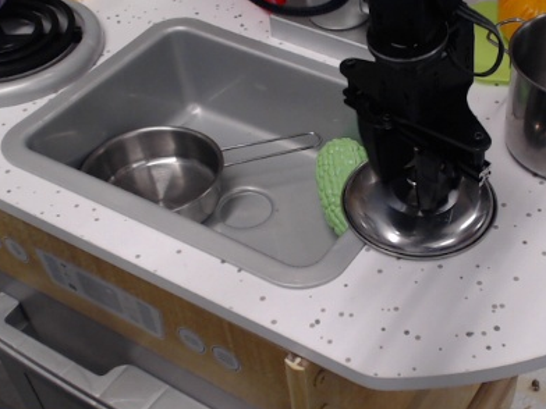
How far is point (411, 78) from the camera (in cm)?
41.4
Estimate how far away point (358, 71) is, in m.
0.464
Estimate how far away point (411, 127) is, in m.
0.459
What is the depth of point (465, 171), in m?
0.444
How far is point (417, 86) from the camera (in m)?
0.418
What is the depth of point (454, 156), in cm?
44.2
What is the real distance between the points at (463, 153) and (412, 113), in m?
0.035
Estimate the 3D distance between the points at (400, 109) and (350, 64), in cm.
4.9
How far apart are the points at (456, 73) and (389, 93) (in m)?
0.036
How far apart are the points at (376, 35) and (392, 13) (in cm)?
1.8
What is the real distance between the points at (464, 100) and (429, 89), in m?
0.024
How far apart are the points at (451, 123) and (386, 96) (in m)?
0.038
